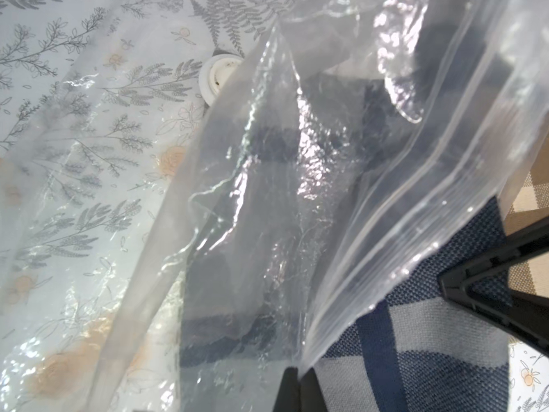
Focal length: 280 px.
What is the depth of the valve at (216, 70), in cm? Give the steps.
Real size ≈ 4.8 cm
Edges: (200, 94), (229, 53)
Size in pixels = √((229 − 200)² + (94 − 53)²) = 50 px
Depth = focal length × real size ÷ size in pixels = 280 × 4.8 ÷ 50 = 26.9 cm
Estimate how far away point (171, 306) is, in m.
0.228
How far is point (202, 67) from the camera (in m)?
0.257
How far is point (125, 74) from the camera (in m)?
0.243
